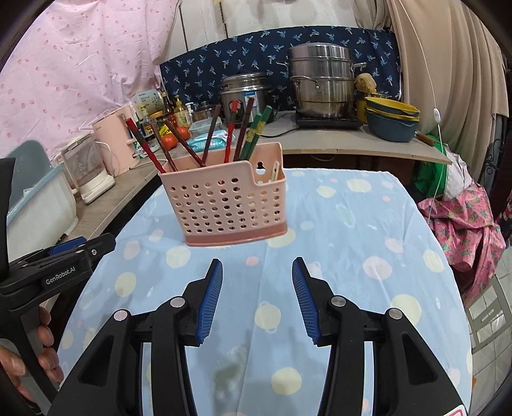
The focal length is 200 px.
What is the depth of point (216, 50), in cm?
82.7
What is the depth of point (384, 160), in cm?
61.9
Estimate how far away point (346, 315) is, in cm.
6.5
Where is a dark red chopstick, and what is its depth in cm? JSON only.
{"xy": [217, 107], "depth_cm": 27.2}
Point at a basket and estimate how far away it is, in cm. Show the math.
Pixel: (223, 204)
Edge pixels: (171, 204), (285, 188)
Span in the image = sqrt((285 - 171)^2 + (204 - 188)^2) = 115 px
Physical span: about 17.8 cm
Distance = focal length * physical span / span in the image = 200 * 17.8 / 115 = 31.0 cm
